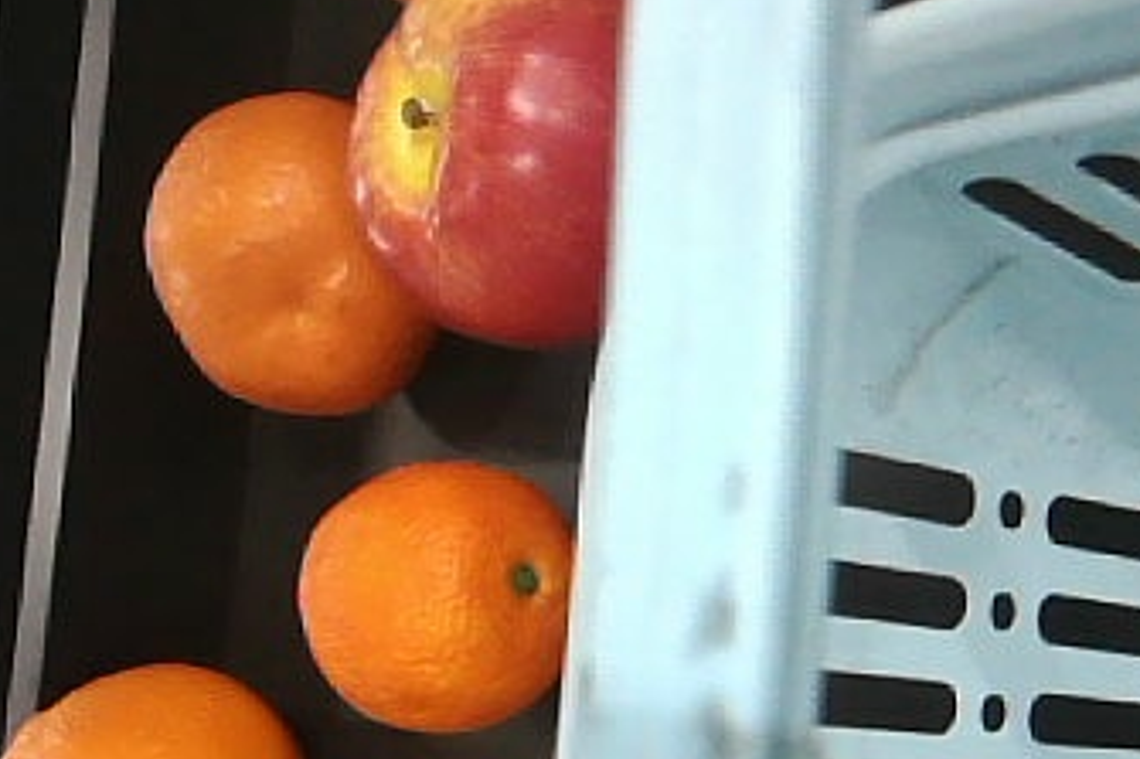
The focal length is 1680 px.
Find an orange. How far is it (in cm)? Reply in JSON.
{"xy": [284, 301], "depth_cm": 46.7}
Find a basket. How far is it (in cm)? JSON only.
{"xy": [1128, 502], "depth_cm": 29.0}
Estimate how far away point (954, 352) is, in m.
0.254
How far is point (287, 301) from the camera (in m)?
0.467
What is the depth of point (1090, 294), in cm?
24.9
